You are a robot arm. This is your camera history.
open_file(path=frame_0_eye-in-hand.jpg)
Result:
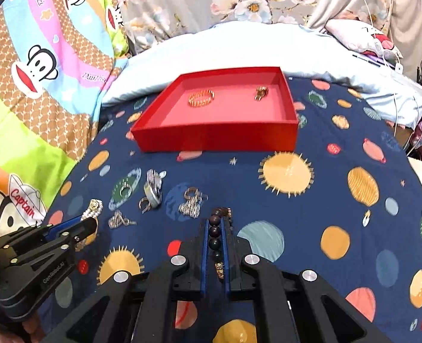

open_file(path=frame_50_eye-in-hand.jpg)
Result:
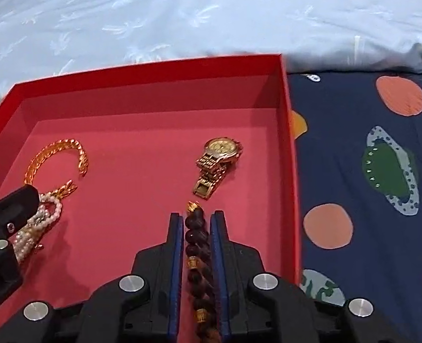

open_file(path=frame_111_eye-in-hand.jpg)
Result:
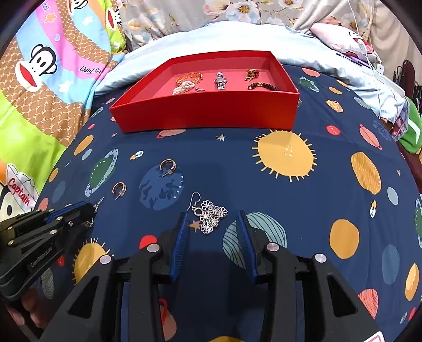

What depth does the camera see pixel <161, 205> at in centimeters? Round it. 14 cm.
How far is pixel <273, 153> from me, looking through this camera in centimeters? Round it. 16 cm.
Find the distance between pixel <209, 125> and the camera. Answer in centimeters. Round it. 19 cm.
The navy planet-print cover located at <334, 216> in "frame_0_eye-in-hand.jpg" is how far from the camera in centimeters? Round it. 16 cm.
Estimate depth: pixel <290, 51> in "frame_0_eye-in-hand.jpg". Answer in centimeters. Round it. 50 cm.
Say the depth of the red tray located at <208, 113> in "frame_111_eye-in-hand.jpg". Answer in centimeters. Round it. 17 cm.
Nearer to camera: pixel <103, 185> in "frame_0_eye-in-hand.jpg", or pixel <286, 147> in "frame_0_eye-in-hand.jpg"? Pixel <286, 147> in "frame_0_eye-in-hand.jpg".
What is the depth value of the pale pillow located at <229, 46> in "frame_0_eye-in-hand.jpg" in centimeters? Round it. 61 cm.
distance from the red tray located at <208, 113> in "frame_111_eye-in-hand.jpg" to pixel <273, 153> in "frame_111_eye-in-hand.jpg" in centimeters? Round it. 8 cm.
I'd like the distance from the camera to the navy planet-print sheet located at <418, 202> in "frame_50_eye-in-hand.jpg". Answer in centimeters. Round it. 17 cm.
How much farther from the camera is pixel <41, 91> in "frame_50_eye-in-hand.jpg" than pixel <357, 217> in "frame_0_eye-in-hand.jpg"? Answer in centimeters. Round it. 9 cm.
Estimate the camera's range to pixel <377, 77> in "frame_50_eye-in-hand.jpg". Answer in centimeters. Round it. 23 cm.
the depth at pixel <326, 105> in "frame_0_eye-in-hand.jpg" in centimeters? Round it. 30 cm.
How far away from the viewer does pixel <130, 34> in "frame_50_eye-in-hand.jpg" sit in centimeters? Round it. 28 cm.
